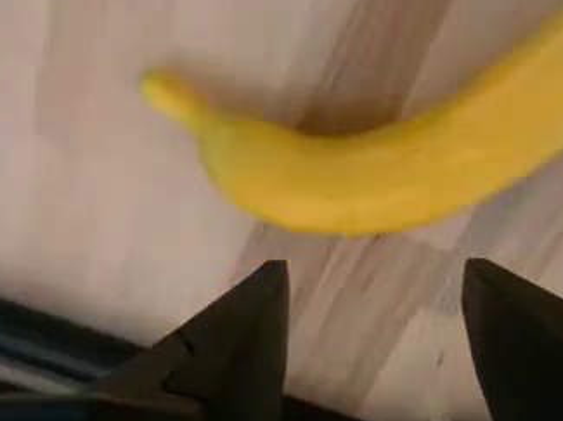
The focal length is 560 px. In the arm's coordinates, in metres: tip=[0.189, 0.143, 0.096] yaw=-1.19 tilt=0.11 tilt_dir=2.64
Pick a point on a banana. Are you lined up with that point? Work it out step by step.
Banana: pixel (381, 181)
Going straight down, the gripper lands at: (377, 150)
Error right in the image ≈ 0.002 m
Error up in the image ≈ -0.009 m
Image right, in the arm's axes = (cos(yaw), sin(yaw)) = (cos(-1.19), sin(-1.19)) = (0.372, -0.928)
Image up, in the arm's axes = (-sin(yaw), cos(yaw)) = (0.928, 0.372)
Move = error right × image right + error up × image up = 0.002 × (0.372, -0.928) + (-0.009) × (0.928, 0.372) = (-0.008, -0.005) m
Goal = tip + move = (0.189, 0.143) + (-0.008, -0.005) = (0.181, 0.138) m
Length of the move = √((-0.008)² + (-0.005)²) = 0.009 m
Lined up (within 0.02 m)? 0.009 < 0.02, so yes
